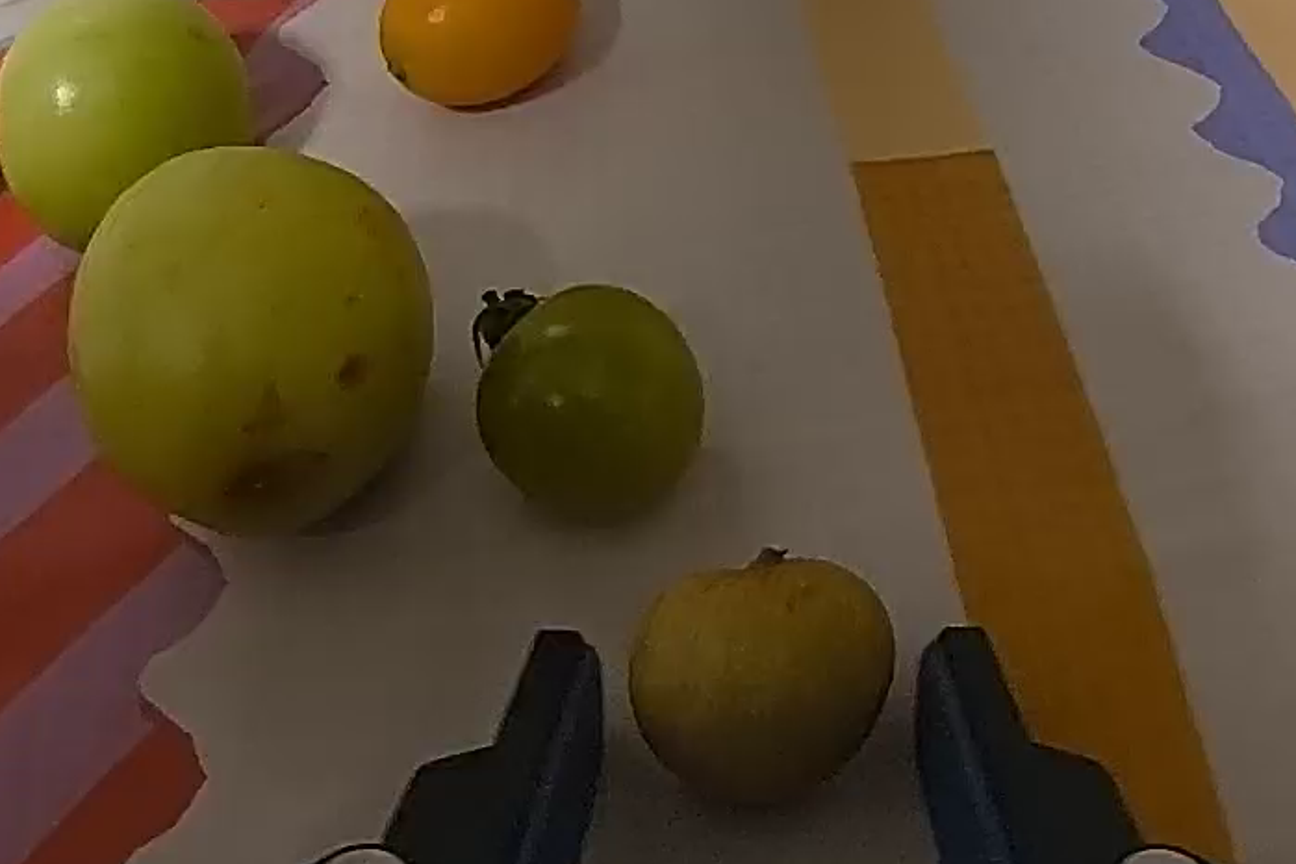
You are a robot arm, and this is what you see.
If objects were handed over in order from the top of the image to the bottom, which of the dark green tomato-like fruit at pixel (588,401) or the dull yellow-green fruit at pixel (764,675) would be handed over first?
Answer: the dark green tomato-like fruit
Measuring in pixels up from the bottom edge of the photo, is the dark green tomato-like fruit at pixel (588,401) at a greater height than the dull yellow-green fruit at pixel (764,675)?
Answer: yes
